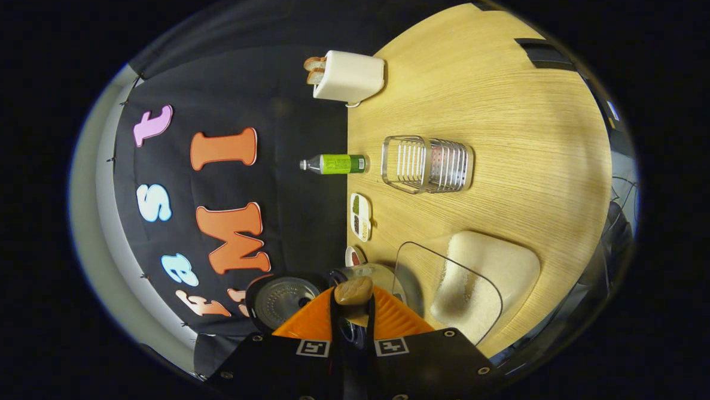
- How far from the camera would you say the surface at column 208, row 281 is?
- It's roughly 65.7 cm from the lens.
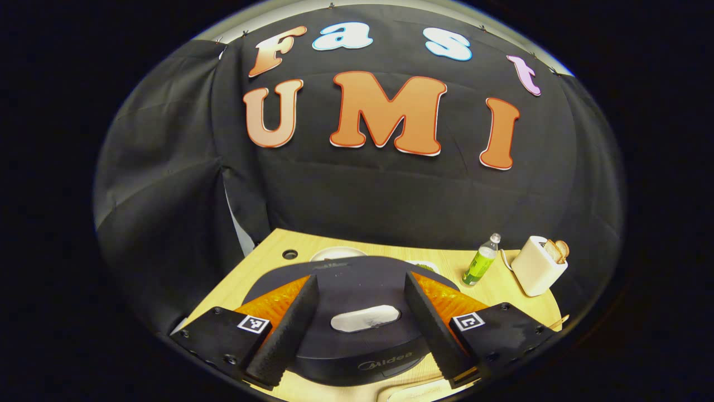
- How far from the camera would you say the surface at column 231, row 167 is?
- It's roughly 76.1 cm from the lens.
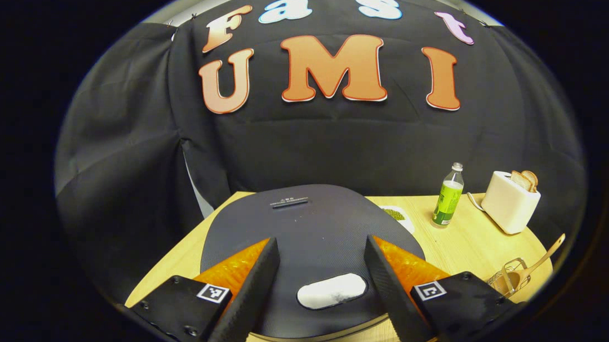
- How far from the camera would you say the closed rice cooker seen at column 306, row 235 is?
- It's roughly 17.9 cm from the lens.
